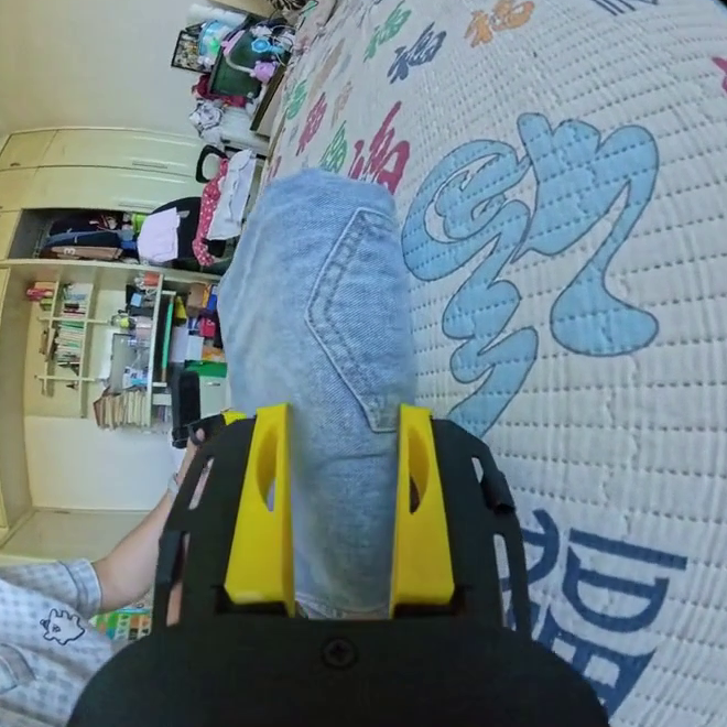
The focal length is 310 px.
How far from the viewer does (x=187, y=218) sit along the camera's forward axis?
1.627 m

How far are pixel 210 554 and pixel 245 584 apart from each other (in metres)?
0.012

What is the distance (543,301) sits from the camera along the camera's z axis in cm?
11.9

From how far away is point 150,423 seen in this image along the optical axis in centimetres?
203.1

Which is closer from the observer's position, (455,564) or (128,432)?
(455,564)

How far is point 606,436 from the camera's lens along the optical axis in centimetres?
8.9

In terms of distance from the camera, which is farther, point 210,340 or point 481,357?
point 210,340

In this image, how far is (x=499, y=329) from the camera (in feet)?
0.451

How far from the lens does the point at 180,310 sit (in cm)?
237.0

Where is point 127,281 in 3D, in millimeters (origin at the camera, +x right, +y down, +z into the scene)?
(-2017, -794, 2187)

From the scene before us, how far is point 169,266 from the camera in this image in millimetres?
2075

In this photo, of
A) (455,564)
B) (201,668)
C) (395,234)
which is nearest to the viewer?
(201,668)

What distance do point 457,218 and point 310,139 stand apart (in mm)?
457

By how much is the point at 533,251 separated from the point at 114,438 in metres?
3.200

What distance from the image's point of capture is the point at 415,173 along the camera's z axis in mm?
200

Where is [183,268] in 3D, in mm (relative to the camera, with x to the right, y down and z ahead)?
(-1391, -795, 2153)

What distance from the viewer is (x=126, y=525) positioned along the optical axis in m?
1.952

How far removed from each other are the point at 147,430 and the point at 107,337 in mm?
929

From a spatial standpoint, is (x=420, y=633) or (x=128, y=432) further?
(x=128, y=432)

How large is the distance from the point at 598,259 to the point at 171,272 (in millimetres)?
2618

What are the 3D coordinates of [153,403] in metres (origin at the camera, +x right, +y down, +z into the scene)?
(-1.650, 0.267, 2.079)

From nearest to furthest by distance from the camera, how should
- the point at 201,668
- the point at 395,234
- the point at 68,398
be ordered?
the point at 201,668, the point at 395,234, the point at 68,398

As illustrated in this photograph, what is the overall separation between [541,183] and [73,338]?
3233mm
